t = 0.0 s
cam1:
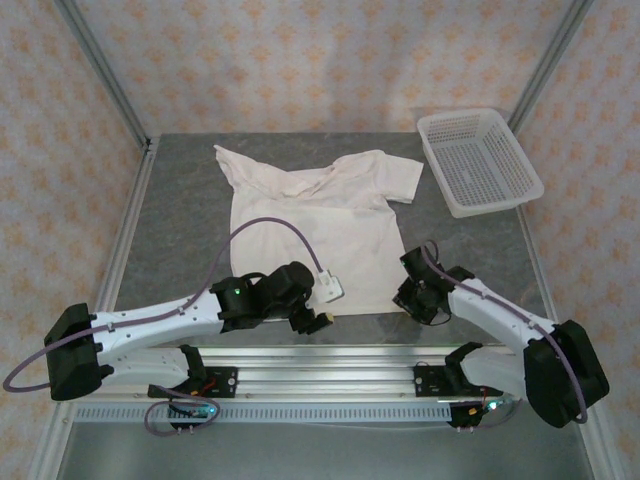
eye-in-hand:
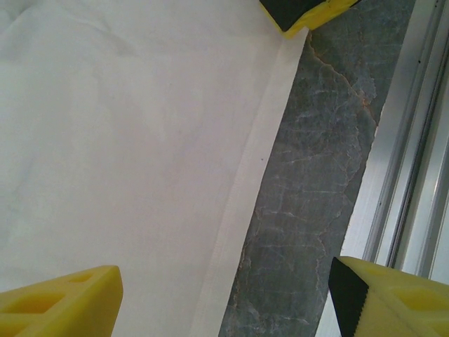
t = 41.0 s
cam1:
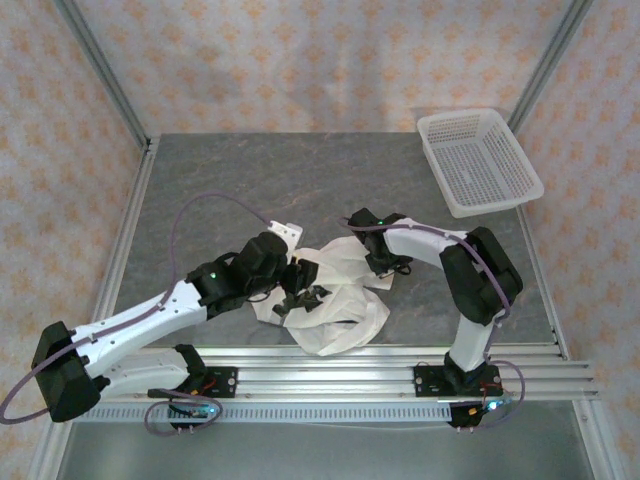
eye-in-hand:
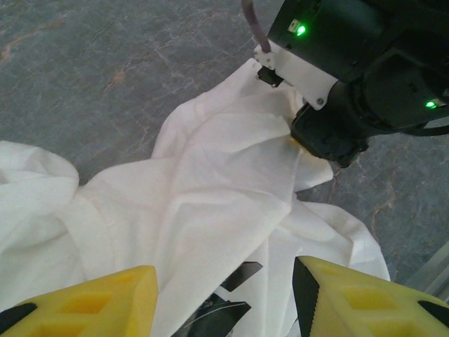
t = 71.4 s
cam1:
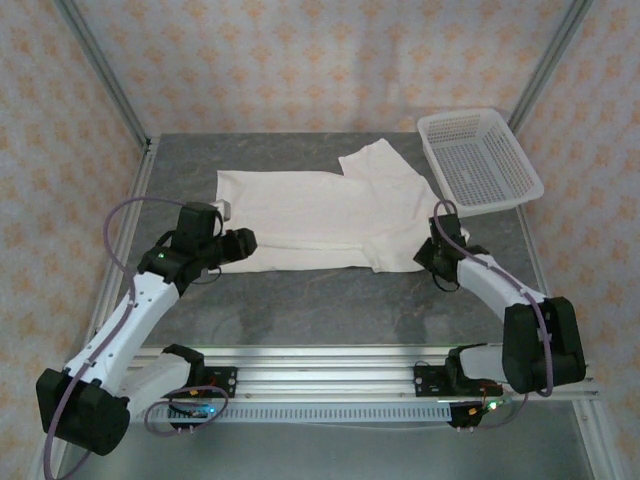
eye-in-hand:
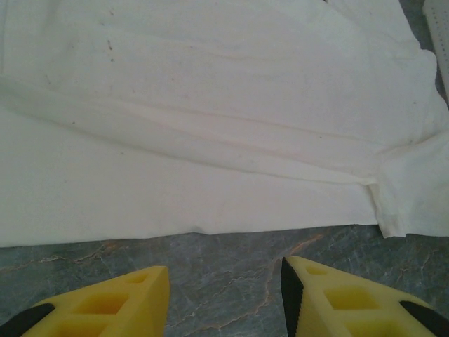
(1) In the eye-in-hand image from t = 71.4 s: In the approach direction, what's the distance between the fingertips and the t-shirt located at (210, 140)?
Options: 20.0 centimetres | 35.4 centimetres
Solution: 20.0 centimetres
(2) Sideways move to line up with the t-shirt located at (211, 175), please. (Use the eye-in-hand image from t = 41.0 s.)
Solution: Left 1.1 centimetres
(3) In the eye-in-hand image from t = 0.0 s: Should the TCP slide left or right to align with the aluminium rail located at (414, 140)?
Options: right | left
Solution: right
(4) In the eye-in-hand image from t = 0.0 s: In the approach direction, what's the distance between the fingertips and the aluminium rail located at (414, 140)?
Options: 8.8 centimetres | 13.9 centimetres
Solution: 13.9 centimetres
